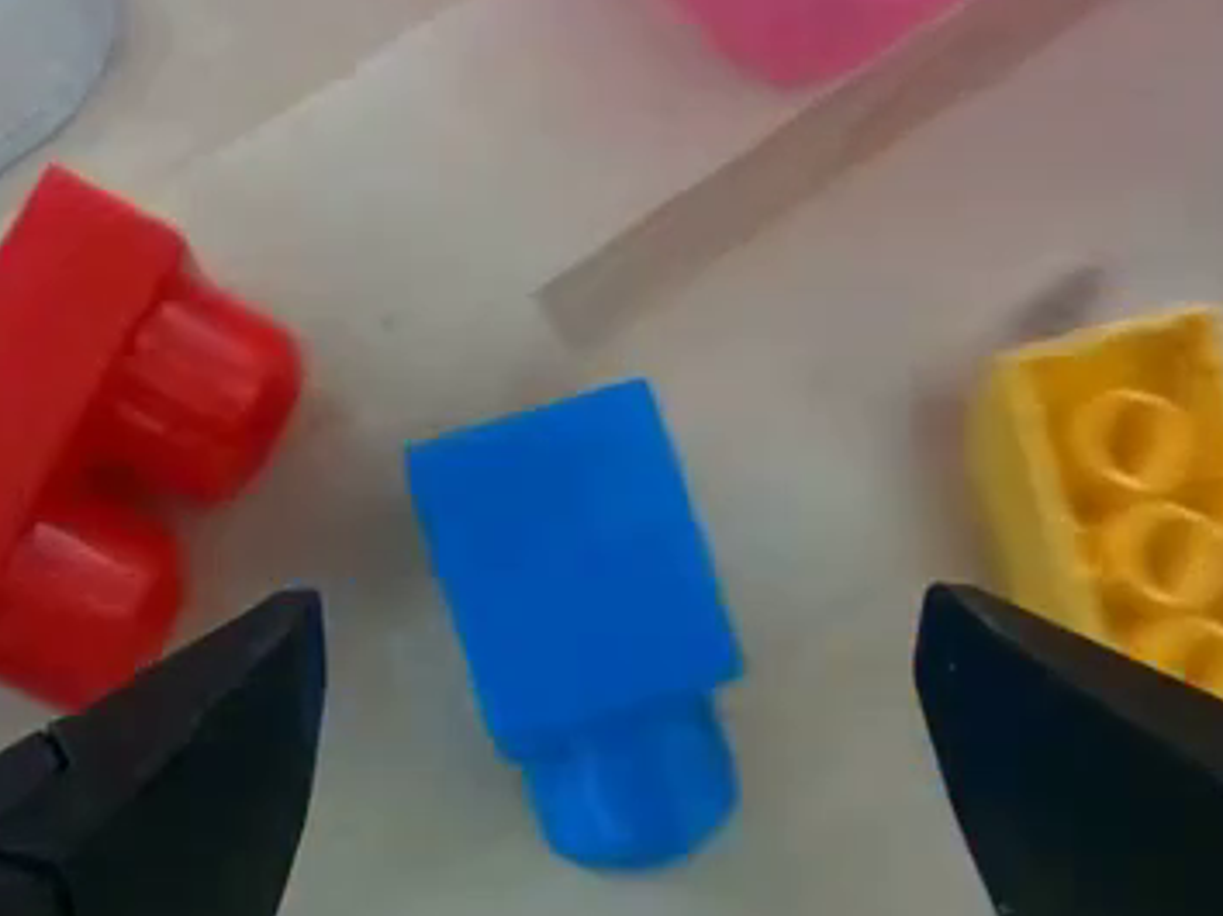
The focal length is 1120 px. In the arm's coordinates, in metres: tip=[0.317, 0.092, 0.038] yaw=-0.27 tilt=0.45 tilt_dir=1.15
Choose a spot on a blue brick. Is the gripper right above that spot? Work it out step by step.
Blue brick: pixel (578, 617)
Going straight down, the gripper lands at: (603, 616)
Offset right in the image ≈ -0.003 m
Offset up in the image ≈ 0.000 m
Image right, in the arm's axes = (cos(yaw), sin(yaw)) = (cos(-0.27), sin(-0.27)) = (0.964, -0.267)
Image up, in the arm's axes = (-sin(yaw), cos(yaw)) = (0.267, 0.964)
Move = offset right · image right + offset up · image up = -0.003 · (0.964, -0.267) + 0.000 · (0.267, 0.964) = (-0.003, 0.001) m
Target = tip + move = (0.317, 0.092) + (-0.003, 0.001) = (0.314, 0.093) m
Distance to move = √((-0.003)² + 0.001²) = 0.003 m
Lined up (within 0.02 m)? 0.003 < 0.02, so yes
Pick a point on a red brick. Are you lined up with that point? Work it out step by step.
Red brick: pixel (39, 444)
Going straight down, the gripper lands at: (603, 616)
Offset right in the image ≈ -0.066 m
Offset up in the image ≈ 0.021 m
Image right, in the arm's axes = (cos(yaw), sin(yaw)) = (cos(-0.27), sin(-0.27)) = (0.964, -0.267)
Image up, in the arm's axes = (-sin(yaw), cos(yaw)) = (0.267, 0.964)
Move = offset right · image right + offset up · image up = -0.066 · (0.964, -0.267) + 0.021 · (0.267, 0.964) = (-0.058, 0.038) m
Target = tip + move = (0.317, 0.092) + (-0.058, 0.038) = (0.259, 0.130) m
Distance to move = √((-0.058)² + 0.038²) = 0.069 m
Lined up (within 0.02 m)? 0.069 ≥ 0.02, so no
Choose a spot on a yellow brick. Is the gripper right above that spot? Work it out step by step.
Yellow brick: pixel (1159, 509)
Going straight down, the gripper lands at: (603, 616)
Offset right in the image ≈ 0.076 m
Offset up in the image ≈ 0.013 m
Image right, in the arm's axes = (cos(yaw), sin(yaw)) = (cos(-0.27), sin(-0.27)) = (0.964, -0.267)
Image up, in the arm's axes = (-sin(yaw), cos(yaw)) = (0.267, 0.964)
Move = offset right · image right + offset up · image up = 0.076 · (0.964, -0.267) + 0.013 · (0.267, 0.964) = (0.077, -0.008) m
Target = tip + move = (0.317, 0.092) + (0.077, -0.008) = (0.394, 0.084) m
Distance to move = √(0.077² + (-0.008)²) = 0.077 m
Lined up (within 0.02 m)? 0.077 ≥ 0.02, so no
